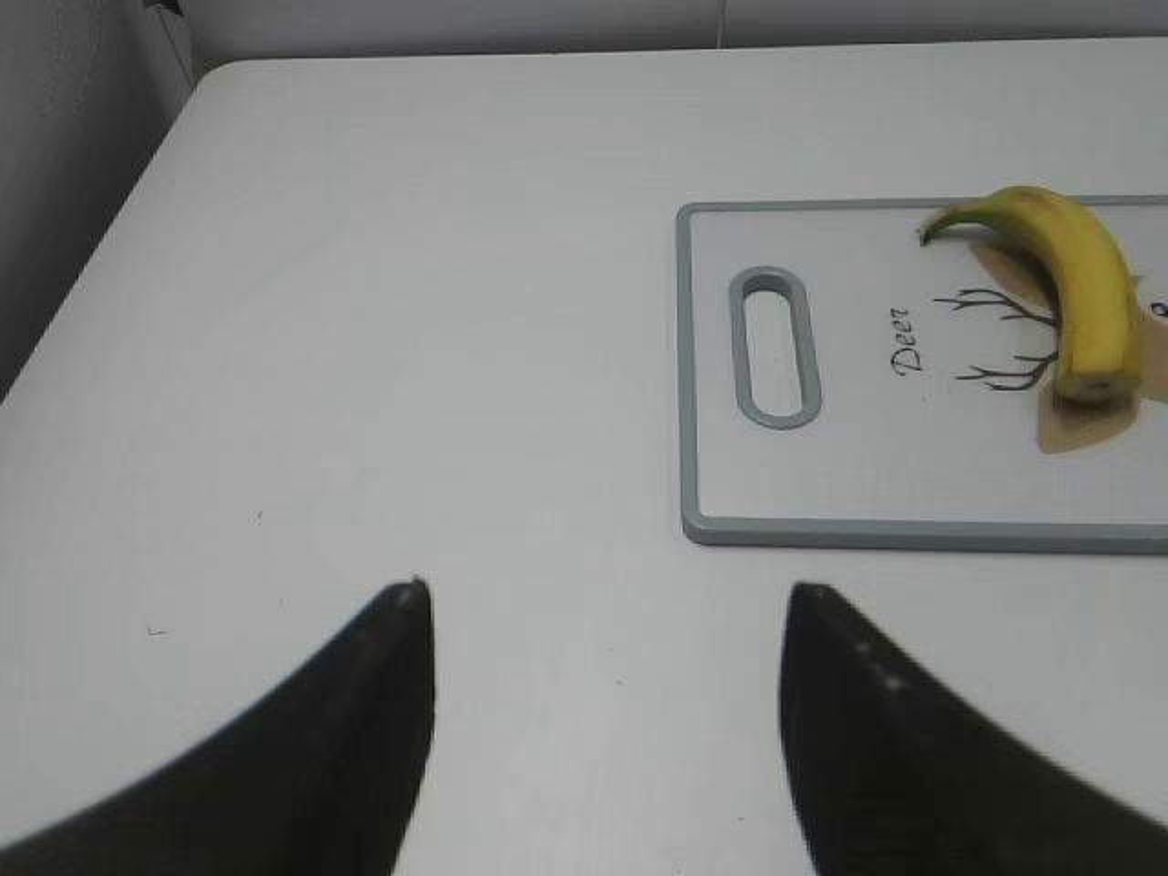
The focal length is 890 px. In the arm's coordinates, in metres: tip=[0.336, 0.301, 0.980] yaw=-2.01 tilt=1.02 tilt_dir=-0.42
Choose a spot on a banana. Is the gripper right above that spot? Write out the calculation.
Banana: pixel (1061, 232)
Spot straight below the gripper: below the picture
Gap right in the picture: about 0.224 m
Gap up in the picture: about 0.304 m
Picture right, in the arm's axes = (cos(yaw), sin(yaw)) = (cos(-2.01), sin(-2.01)) = (-0.425, -0.905)
Picture up, in the arm's axes = (-sin(yaw), cos(yaw)) = (0.905, -0.425)
Move = gap right * picture right + gap up * picture up = 0.224 * (-0.425, -0.905) + 0.304 * (0.905, -0.425) = (0.180, -0.332) m
Goal = tip + move = (0.336, 0.301) + (0.180, -0.332) = (0.516, -0.031) m
Length of the move = sqrt(0.180^2 + (-0.332)^2) = 0.378 m
Lined up (within 0.02 m)? 0.378 >= 0.02, so no
